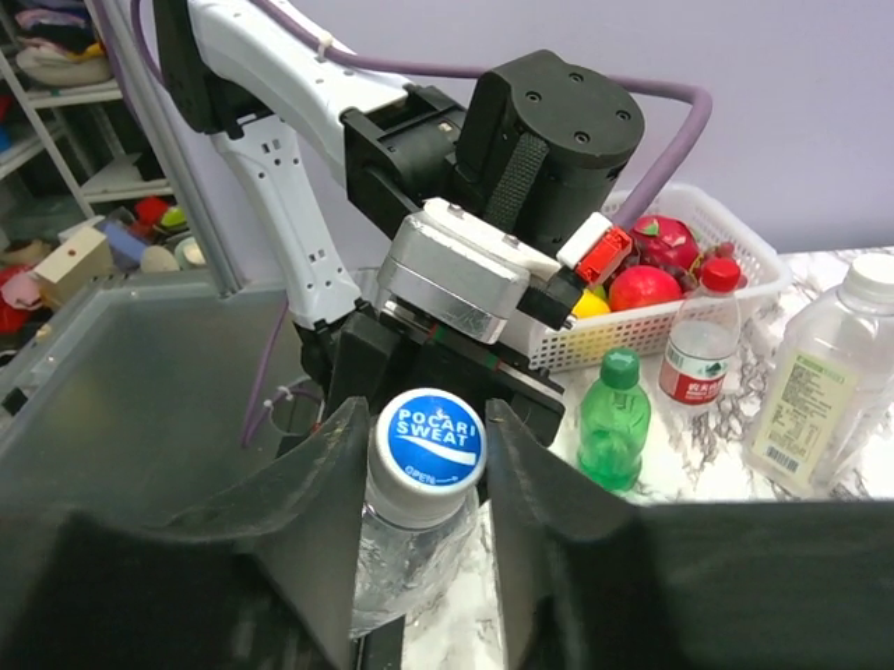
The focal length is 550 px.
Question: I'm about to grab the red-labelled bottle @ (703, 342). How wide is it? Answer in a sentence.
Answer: It measures about 0.060 meters.

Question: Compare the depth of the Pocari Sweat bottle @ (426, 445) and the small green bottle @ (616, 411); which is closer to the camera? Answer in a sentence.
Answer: I'd say the Pocari Sweat bottle.

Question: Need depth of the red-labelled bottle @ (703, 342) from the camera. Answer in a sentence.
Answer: Its depth is about 0.529 meters.

